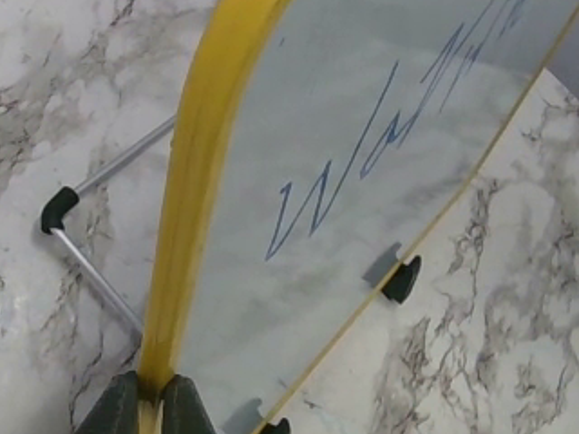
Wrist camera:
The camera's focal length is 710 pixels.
**which of the surface at x=67, y=129 and the surface at x=134, y=8 does the camera see from farther away
Return JSON.**
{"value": "surface at x=134, y=8"}

**Give the depth of the surface at x=44, y=425 relative to the camera. (in centimetres) A rough figure will do. Return JSON.**
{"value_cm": 30}

**How far apart are the surface at x=149, y=78 and the surface at x=134, y=8 in real space, point to point, in centimetres? A rough figure will do. Return JSON.**
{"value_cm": 5}

**Judging from the image, how far is the surface at x=44, y=425 from the surface at x=17, y=319, in centimetres? A rough figure will do. Return JSON.**
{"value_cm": 5}

